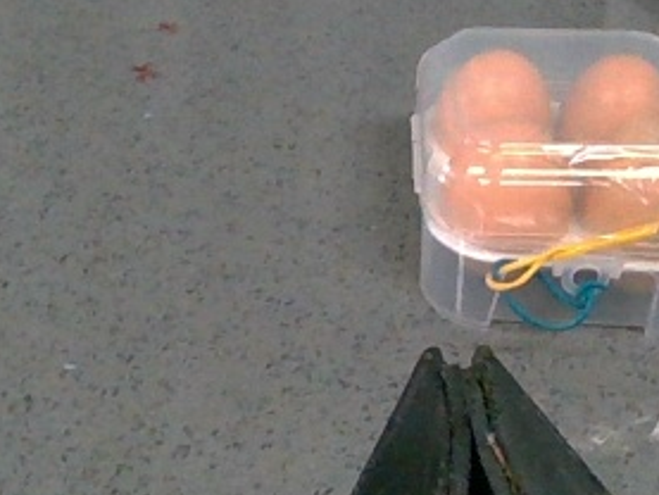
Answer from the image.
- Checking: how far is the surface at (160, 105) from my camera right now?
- 16.5 inches from the camera.
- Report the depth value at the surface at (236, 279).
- That's 13.0 inches.
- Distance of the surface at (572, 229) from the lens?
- That's 11.4 inches.
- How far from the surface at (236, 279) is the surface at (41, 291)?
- The distance is about 2.5 inches.
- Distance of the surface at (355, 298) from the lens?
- 12.8 inches from the camera.
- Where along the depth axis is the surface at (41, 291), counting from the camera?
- Approximately 12.6 inches.
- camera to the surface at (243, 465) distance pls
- 10.6 inches or so.
